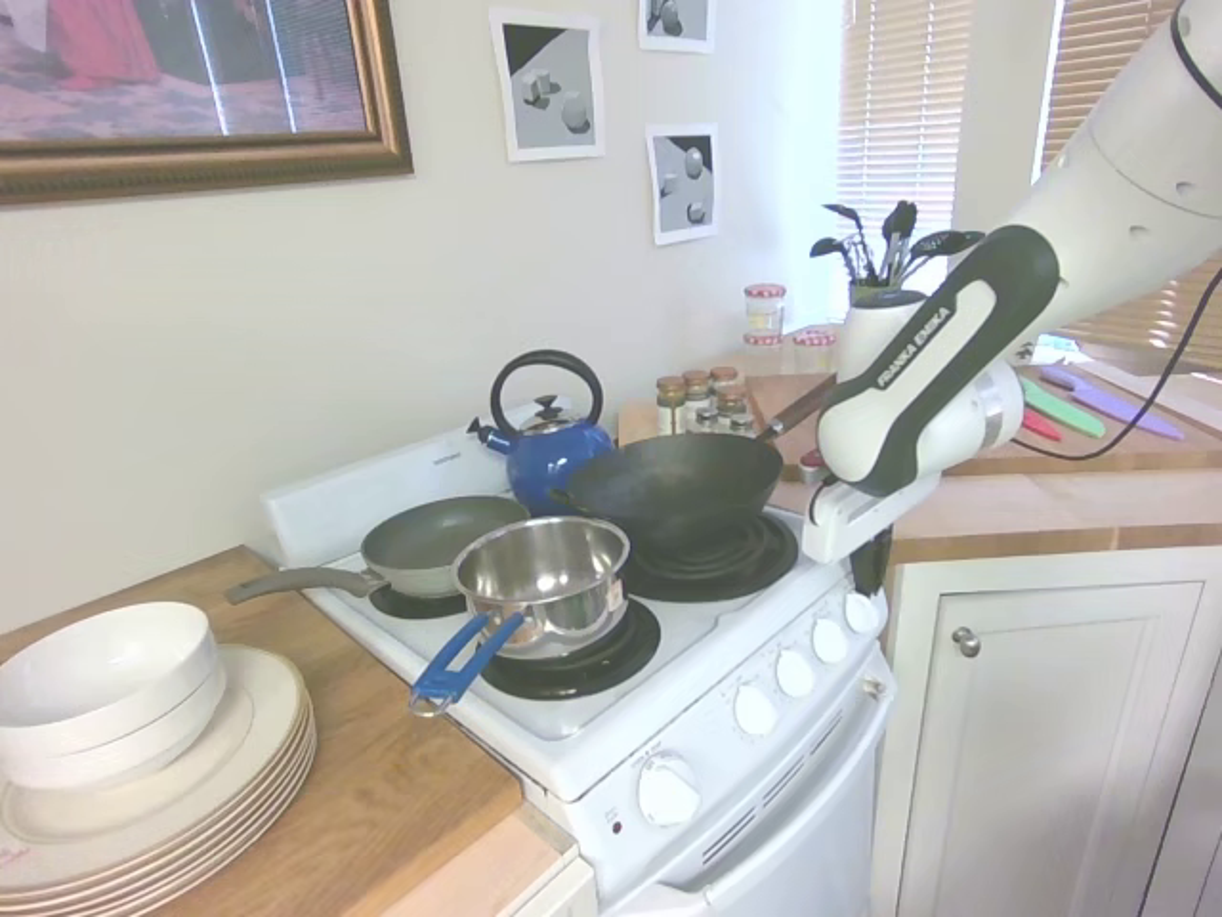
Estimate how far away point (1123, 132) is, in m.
0.412
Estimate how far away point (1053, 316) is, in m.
0.468
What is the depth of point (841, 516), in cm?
73.1
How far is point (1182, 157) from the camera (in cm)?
39.3
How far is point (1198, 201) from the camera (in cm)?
40.3
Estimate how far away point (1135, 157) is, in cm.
41.0
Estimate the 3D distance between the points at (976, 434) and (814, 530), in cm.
18.9
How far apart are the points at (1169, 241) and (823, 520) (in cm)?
37.3
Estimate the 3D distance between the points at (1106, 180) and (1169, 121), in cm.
4.1
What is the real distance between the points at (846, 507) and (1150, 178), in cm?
38.5
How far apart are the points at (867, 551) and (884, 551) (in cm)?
3.3
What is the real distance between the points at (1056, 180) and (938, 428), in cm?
19.7
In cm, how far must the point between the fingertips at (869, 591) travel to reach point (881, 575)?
2.8
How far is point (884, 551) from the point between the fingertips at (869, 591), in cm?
6.0
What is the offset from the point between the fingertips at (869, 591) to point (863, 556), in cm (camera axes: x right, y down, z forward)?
-2.0, -4.5, -4.1
